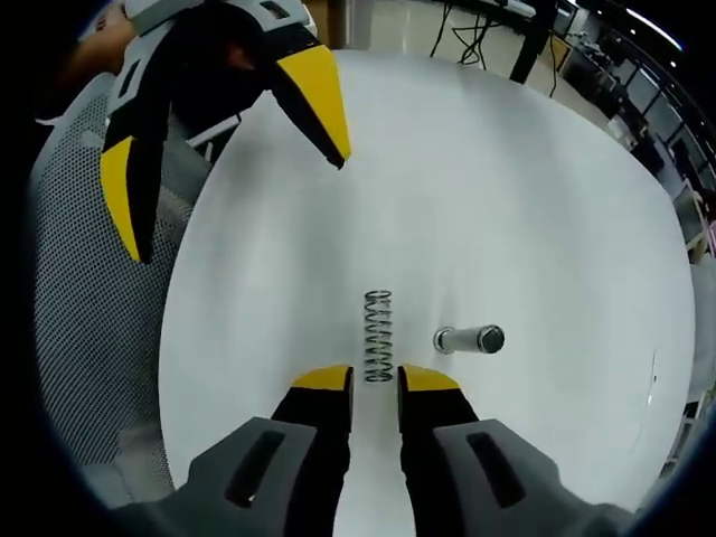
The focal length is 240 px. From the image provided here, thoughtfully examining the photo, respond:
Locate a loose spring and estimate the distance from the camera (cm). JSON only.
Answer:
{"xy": [377, 332], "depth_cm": 13.1}

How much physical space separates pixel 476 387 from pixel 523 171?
0.19m

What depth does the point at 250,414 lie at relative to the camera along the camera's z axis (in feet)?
0.38

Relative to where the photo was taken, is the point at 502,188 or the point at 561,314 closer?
the point at 561,314

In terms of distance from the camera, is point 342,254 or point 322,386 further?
point 342,254

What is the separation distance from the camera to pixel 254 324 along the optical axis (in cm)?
13.4

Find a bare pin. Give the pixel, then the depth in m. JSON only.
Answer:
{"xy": [470, 337], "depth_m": 0.087}

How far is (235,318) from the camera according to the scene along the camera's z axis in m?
0.14

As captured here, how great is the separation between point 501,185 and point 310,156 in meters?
0.16

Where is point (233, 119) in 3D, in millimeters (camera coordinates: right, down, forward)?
(-331, -367, 438)

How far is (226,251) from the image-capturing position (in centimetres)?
15.0

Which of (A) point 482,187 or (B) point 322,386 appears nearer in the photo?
(B) point 322,386

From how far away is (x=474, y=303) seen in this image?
0.14 meters

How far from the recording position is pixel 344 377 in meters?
0.09

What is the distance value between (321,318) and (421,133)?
177 millimetres

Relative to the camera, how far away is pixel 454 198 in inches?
6.48

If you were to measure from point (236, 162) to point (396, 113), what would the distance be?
0.521ft

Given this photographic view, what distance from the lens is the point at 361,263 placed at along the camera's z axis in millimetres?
147

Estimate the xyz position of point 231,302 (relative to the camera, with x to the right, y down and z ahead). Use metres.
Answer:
(-0.090, 0.024, 0.138)
